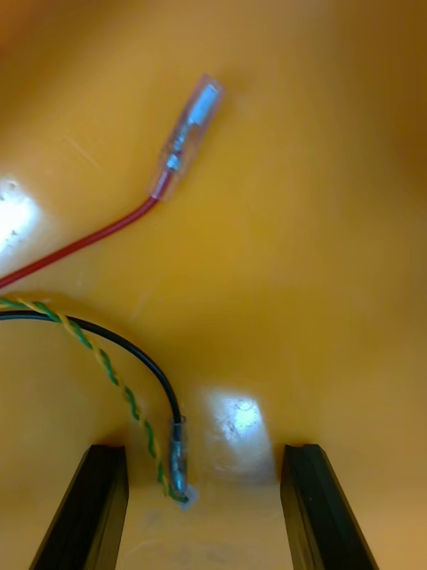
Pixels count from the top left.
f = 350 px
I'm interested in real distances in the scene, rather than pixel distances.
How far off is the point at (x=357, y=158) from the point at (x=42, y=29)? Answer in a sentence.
Measured point to point, the point at (x=42, y=29) and the point at (x=357, y=158) are 0.065 metres apart.
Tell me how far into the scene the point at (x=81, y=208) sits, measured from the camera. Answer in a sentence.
Along the camera's viewing axis, the point at (x=81, y=208) is 0.075 metres out.
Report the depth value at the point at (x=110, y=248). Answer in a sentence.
Relative to the camera, the point at (x=110, y=248) sits at a depth of 0.078 metres.
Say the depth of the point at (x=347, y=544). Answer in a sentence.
Along the camera's viewing axis, the point at (x=347, y=544) is 0.071 metres out.
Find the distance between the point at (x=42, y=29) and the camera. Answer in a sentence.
From the lens, the point at (x=42, y=29) is about 0.063 metres away.
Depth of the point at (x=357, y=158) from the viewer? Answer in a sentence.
The range from the camera to the point at (x=357, y=158) is 0.072 metres.
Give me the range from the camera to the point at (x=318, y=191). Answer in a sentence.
From the viewpoint of this photo, the point at (x=318, y=191) is 0.075 metres away.
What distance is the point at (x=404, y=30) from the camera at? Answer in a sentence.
From the viewpoint of this photo, the point at (x=404, y=30) is 0.064 metres away.
